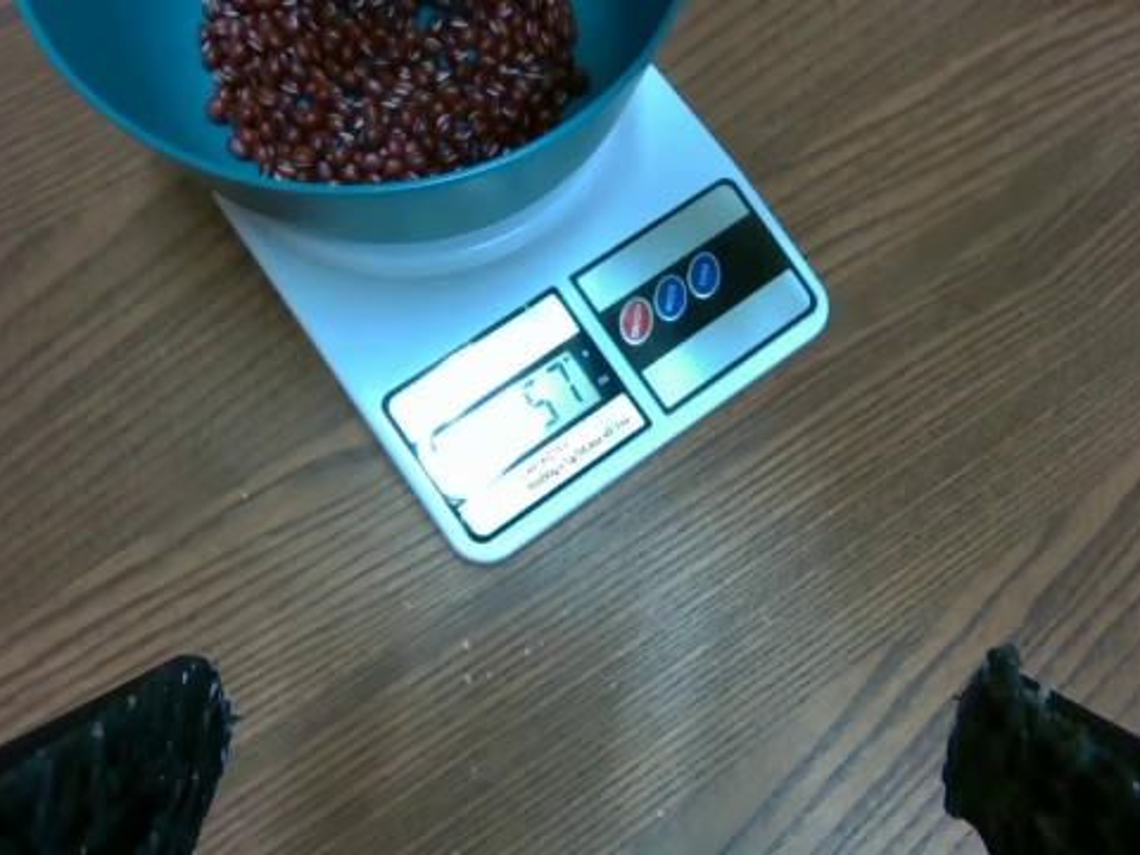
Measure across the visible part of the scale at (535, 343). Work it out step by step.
Actual size ~ 15.0 cm
Opposite edges: (347, 389), (713, 138)
Apparent size = sqrt((713 - 347)**2 + (389 - 138)**2) = 444 px
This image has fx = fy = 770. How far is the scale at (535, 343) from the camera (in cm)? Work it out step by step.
Distance from the camera = focal length * actual size / apparent size = 770 * 15.0 / 444 = 26.0 cm
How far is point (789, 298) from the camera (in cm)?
26.4
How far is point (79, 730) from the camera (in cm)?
7.1
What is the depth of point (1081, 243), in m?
0.296
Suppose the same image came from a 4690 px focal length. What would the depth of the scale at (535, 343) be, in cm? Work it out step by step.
Distance from the camera = focal length * actual size / apparent size = 4690 * 15.0 / 444 = 158.4 cm
